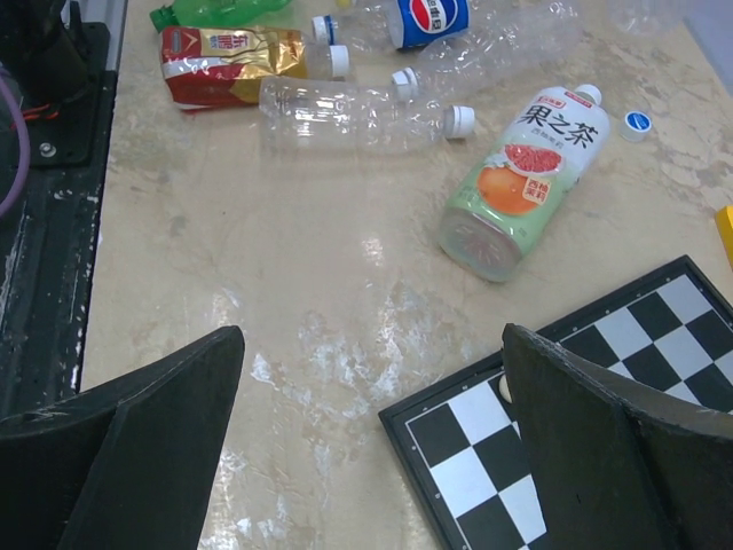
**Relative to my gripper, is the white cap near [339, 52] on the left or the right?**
left

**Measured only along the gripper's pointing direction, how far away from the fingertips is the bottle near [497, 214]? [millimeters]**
175 mm

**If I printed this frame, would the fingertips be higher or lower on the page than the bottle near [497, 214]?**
lower

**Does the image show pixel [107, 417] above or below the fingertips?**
below

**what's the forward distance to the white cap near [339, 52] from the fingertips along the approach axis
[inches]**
15.7 in

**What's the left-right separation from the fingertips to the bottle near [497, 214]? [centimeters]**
right: 9.3 cm

